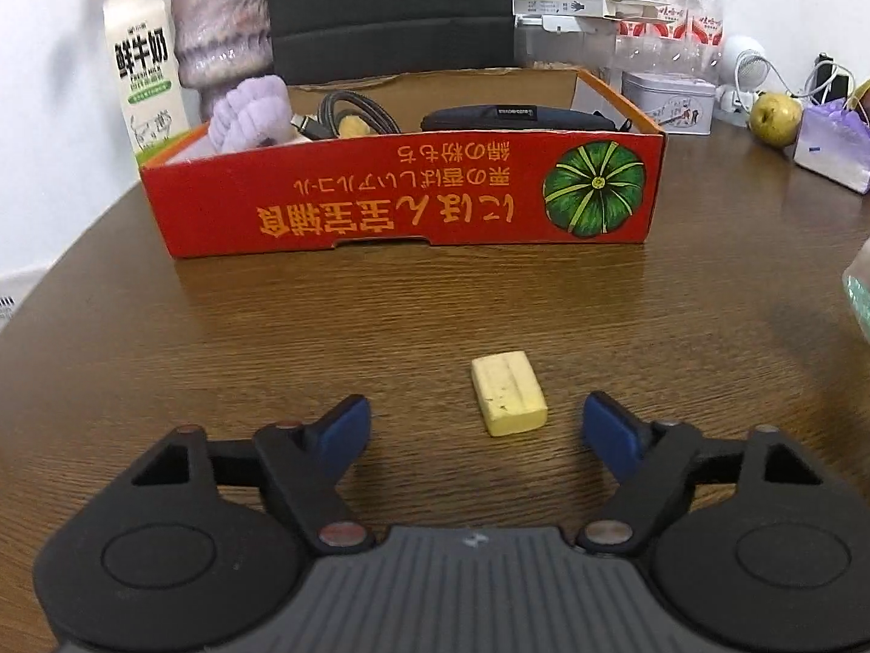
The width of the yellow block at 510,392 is 2.4 centimetres.
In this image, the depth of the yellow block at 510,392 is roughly 16.0 centimetres.
